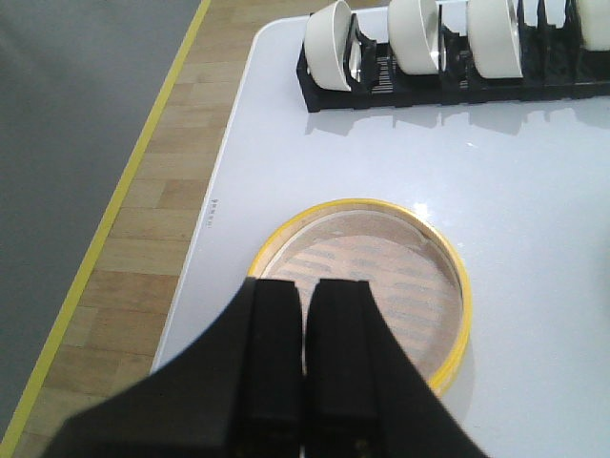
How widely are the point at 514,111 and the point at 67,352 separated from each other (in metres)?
1.52

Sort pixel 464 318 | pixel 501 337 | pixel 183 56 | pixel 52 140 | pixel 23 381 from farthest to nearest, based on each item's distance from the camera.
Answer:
pixel 183 56
pixel 52 140
pixel 23 381
pixel 501 337
pixel 464 318

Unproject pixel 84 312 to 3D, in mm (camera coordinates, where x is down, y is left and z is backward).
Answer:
(356, 753, -1602)

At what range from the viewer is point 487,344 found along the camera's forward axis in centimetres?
45.4

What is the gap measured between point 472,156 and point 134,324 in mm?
1295

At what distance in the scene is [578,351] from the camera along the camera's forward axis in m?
0.43

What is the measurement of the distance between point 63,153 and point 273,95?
1160mm

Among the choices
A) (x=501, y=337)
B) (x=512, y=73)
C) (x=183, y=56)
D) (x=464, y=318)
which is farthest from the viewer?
(x=183, y=56)

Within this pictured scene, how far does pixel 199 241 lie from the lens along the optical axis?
0.60m

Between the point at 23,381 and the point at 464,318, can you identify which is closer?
the point at 464,318

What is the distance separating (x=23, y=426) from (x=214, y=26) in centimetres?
188.7

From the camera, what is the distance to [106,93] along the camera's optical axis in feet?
5.84

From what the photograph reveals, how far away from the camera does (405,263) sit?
49.2cm

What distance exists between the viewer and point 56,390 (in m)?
1.47

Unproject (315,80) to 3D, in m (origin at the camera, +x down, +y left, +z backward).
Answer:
(-0.173, -0.013, -0.639)

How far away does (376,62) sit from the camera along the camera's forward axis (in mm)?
676

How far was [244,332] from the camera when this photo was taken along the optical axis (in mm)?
88

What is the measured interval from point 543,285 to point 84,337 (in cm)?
149.1

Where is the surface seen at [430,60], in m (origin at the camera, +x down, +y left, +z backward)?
(-0.183, -0.155, -0.585)

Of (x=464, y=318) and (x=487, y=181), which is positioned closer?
(x=464, y=318)

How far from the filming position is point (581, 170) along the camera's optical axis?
1.741 ft

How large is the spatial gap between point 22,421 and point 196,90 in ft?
4.65
